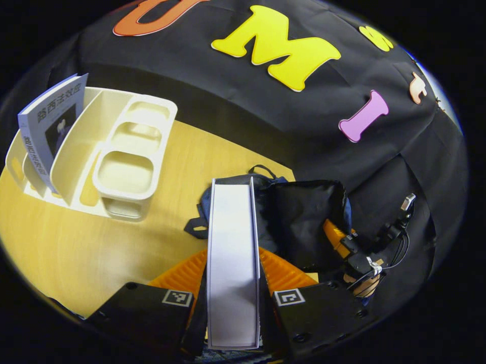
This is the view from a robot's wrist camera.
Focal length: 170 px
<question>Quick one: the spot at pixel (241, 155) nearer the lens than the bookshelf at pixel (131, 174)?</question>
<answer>no</answer>
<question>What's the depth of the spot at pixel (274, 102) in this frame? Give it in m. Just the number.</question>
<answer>0.482</answer>
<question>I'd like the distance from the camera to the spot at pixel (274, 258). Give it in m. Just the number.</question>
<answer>0.110</answer>
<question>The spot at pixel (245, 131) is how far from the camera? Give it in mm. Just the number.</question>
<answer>594</answer>
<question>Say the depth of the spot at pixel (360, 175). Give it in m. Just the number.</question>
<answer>0.644</answer>
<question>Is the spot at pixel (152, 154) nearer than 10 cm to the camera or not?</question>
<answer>no</answer>
